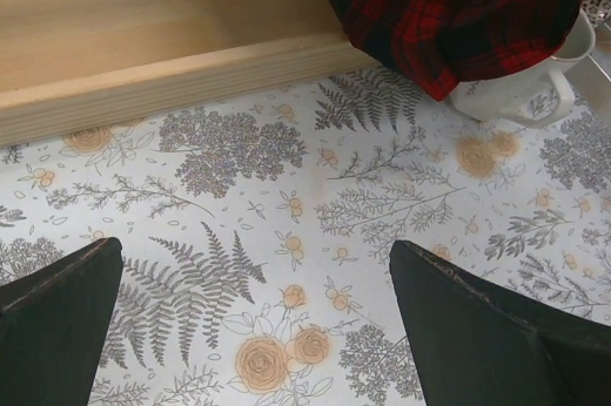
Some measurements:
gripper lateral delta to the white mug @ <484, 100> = right 21.4cm
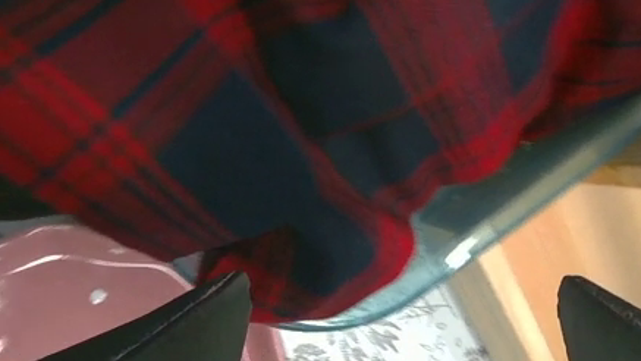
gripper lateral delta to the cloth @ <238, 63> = left 4.8cm
